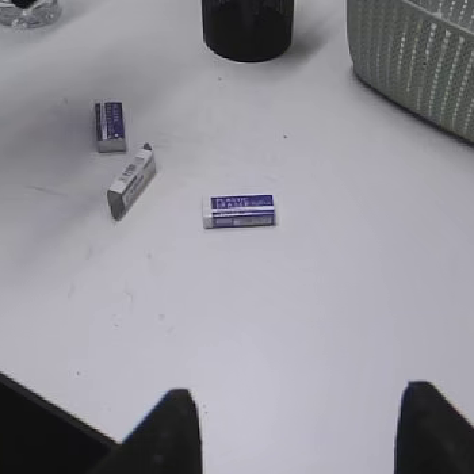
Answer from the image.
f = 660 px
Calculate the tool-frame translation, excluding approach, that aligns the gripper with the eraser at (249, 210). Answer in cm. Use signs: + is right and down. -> -2.9, 5.4
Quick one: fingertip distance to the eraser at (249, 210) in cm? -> 33.1
